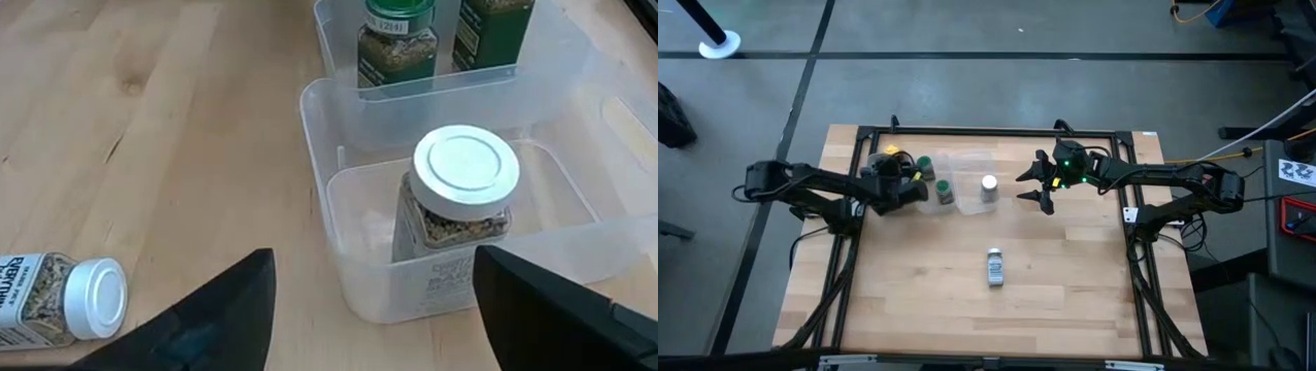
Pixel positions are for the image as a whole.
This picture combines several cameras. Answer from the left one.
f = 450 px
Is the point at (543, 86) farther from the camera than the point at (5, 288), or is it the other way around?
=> the point at (543, 86)
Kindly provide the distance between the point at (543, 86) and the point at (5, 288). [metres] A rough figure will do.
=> 0.37 m
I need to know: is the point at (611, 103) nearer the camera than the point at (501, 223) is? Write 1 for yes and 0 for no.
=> 0
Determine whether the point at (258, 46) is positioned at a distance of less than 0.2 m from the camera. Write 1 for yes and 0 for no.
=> 0
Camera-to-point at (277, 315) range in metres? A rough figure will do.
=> 0.27 m
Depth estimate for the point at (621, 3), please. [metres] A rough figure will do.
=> 0.47 m
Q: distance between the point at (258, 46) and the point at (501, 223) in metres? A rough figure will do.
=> 0.33 m
